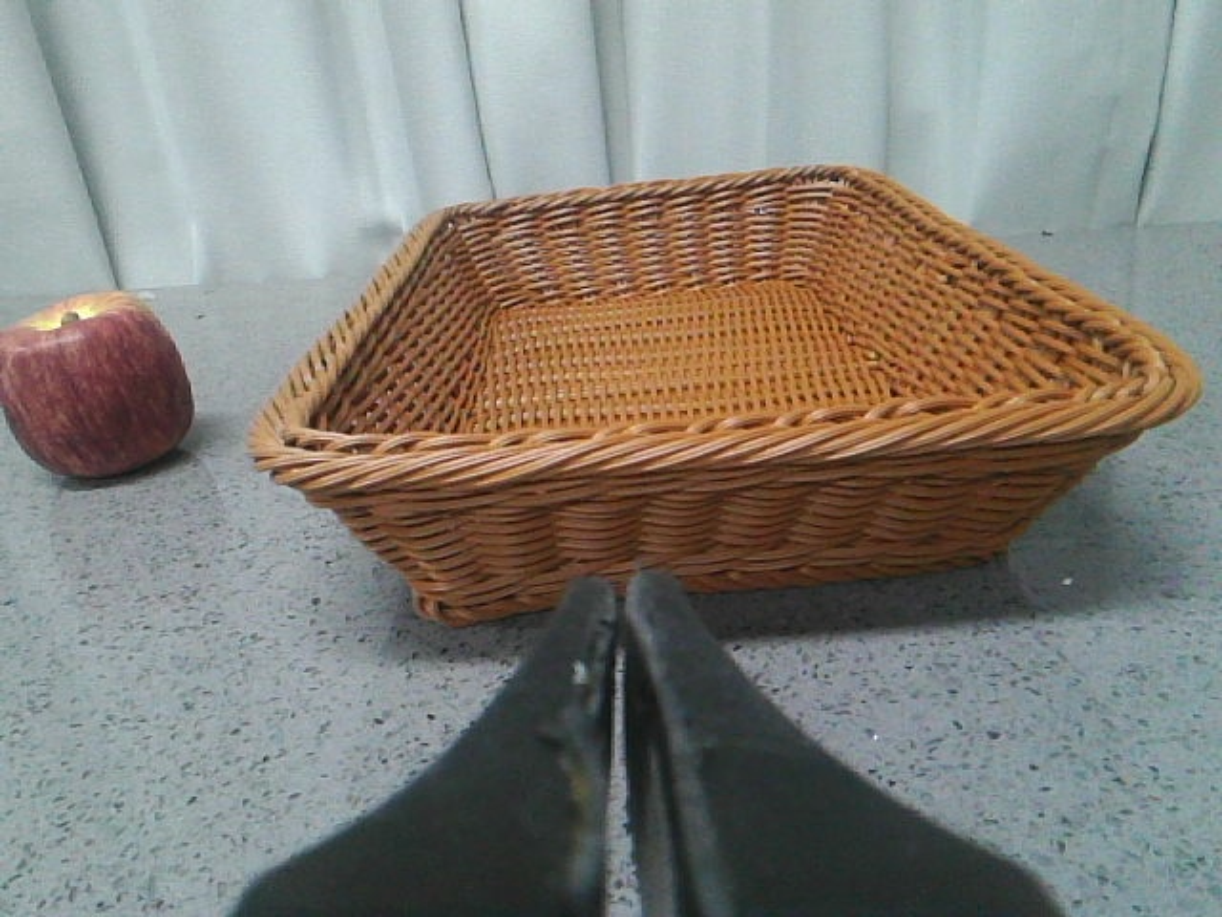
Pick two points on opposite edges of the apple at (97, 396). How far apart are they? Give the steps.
True size ≈ 7.4 cm
Endpoints: (53, 304), (133, 471)
Apparent size = √((133 - 53)² + (471 - 304)²) = 185 px
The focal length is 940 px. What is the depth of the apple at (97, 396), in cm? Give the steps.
Depth = focal length × true size / apparent size = 940 × 7.4 / 185 = 37.6 cm
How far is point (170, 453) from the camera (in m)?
0.40
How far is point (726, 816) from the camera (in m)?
0.06
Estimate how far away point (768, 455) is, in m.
0.22
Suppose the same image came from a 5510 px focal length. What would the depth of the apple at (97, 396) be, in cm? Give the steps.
Depth = focal length × true size / apparent size = 5510 × 7.4 / 185 = 220.4 cm
